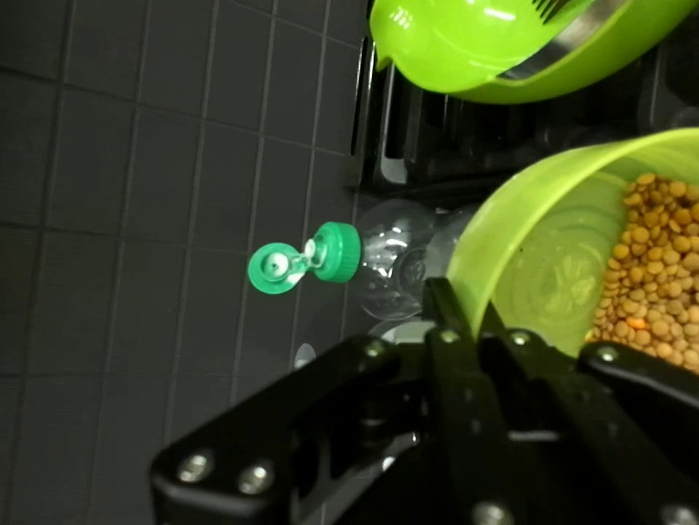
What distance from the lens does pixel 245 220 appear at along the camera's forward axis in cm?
44.9

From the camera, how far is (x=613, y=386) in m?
0.11

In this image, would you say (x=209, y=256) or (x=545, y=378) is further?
(x=209, y=256)

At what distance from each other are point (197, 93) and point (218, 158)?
0.05 metres

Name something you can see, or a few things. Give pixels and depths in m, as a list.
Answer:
- cup [550,270]: 0.199 m

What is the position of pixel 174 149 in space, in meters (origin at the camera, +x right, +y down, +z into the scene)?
(-0.136, -0.088, 0.420)

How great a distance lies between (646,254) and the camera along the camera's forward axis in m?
0.20

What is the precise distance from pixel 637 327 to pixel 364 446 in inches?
5.02

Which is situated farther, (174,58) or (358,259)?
(174,58)

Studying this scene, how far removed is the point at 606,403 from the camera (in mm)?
96

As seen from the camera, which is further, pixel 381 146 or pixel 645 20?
pixel 381 146

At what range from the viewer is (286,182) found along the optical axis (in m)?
0.47

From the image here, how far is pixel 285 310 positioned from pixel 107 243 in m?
0.15

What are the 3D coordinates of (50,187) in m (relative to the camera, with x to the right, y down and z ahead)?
(-0.210, -0.053, 0.381)

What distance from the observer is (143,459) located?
42.1 cm

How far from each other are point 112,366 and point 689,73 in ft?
1.36

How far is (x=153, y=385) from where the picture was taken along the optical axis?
0.42 meters

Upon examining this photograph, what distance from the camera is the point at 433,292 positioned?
0.517 ft
